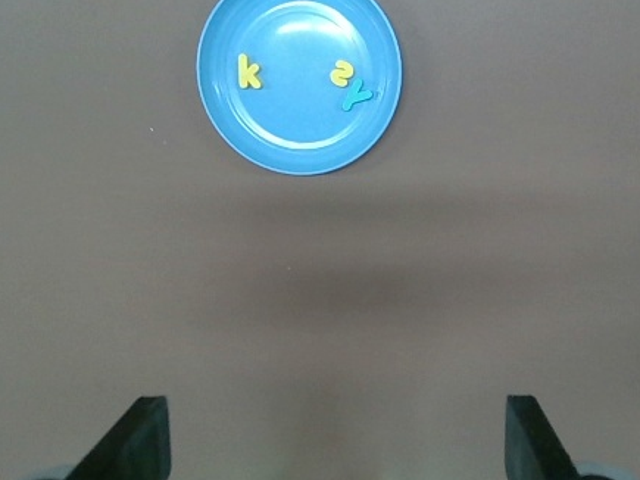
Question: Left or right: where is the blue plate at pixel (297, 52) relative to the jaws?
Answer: left

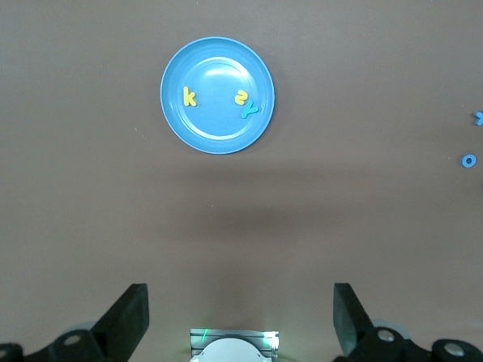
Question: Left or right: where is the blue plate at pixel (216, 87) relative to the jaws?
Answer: left

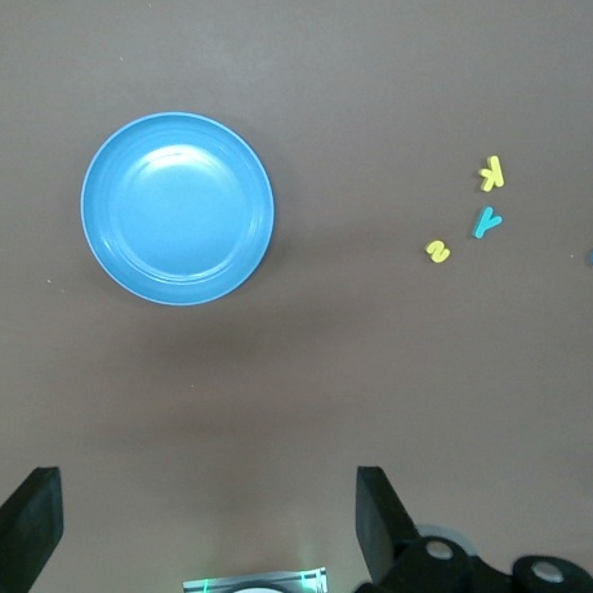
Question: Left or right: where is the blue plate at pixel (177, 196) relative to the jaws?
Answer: left

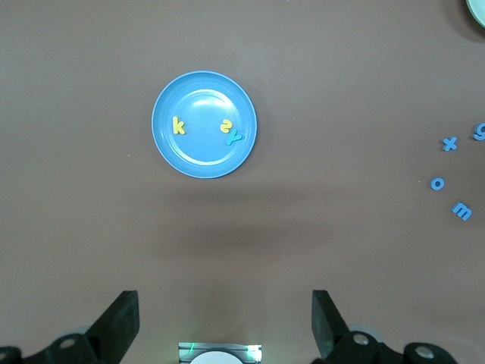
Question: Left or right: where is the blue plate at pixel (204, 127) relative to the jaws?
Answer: left

